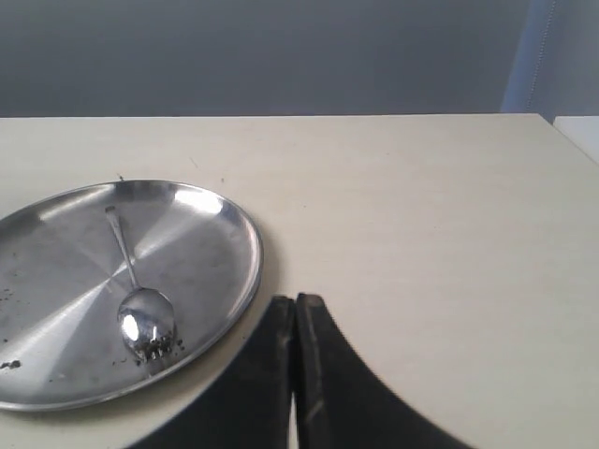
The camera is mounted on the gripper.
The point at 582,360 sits 32.7 cm from the camera.
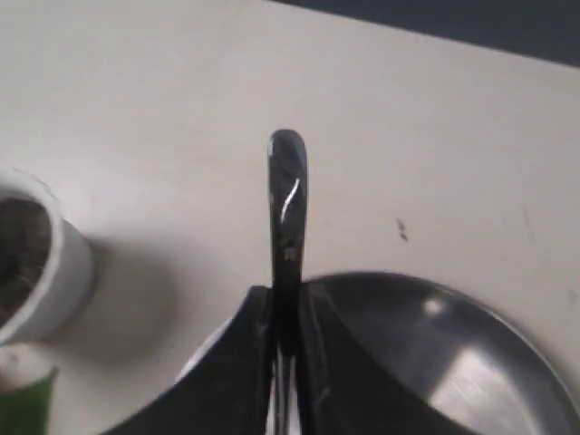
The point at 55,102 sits 40.5 cm from the camera.
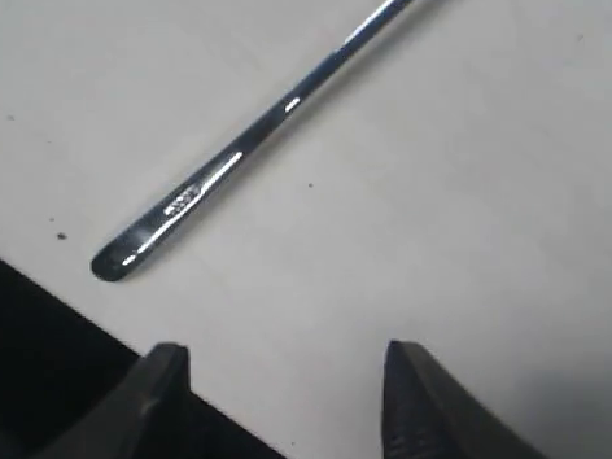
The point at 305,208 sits 17.5 cm from the camera.
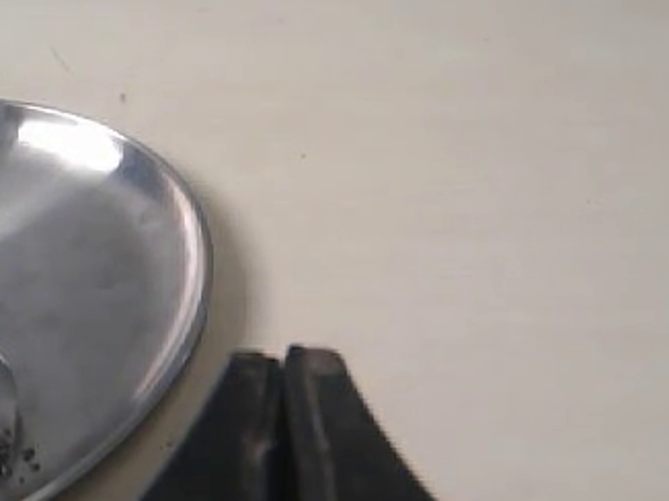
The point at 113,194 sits 44.2 cm from the camera.
